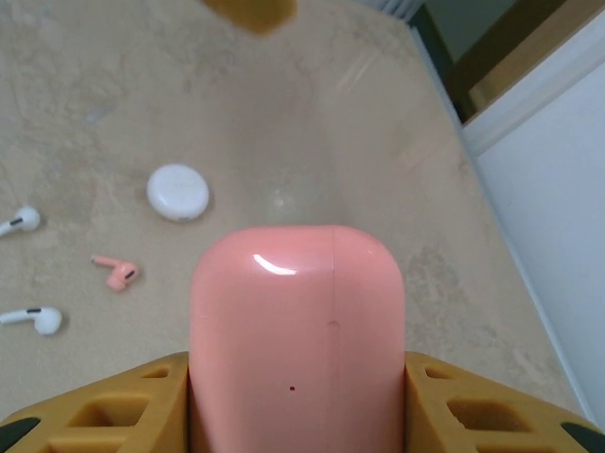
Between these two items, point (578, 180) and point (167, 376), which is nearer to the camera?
point (167, 376)

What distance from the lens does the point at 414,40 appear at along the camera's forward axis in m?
0.707

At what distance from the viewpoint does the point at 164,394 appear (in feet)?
0.235

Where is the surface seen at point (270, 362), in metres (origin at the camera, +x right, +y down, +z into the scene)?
(-0.006, 0.025, 0.075)

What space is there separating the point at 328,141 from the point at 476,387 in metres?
0.415

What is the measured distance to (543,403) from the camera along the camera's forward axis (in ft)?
0.231

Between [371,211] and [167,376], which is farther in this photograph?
[371,211]

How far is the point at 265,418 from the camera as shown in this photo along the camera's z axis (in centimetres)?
7.5

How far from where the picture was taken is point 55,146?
1.022 ft

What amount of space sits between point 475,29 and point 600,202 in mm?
2398

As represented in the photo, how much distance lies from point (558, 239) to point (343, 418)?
2.030 feet

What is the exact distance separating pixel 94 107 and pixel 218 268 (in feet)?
1.089

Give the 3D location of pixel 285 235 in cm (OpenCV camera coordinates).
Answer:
(-0.3, 0.2, 8.1)

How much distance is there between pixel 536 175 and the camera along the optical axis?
2.015ft

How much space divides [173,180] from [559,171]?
1.782 feet

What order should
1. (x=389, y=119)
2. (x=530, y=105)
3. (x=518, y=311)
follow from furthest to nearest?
1. (x=530, y=105)
2. (x=389, y=119)
3. (x=518, y=311)

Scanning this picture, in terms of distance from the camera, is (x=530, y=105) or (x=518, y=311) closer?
(x=518, y=311)

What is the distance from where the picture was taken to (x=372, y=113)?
0.539 metres

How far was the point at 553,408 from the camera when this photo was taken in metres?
0.068

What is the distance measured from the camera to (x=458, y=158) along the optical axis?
0.587 metres

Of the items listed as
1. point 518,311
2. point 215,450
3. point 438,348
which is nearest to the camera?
point 215,450

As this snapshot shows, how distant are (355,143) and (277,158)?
12.0 cm

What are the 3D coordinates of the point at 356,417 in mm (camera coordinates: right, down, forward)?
(10, 36, 76)
